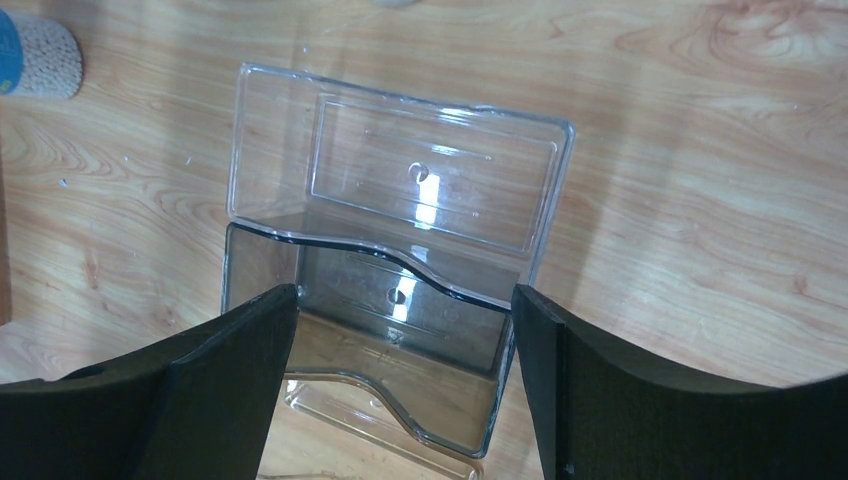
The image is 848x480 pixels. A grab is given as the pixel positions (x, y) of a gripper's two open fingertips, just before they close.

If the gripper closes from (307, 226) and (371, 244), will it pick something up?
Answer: No

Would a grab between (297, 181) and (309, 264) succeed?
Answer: Yes

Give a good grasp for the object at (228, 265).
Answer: [[364, 208], [373, 271]]

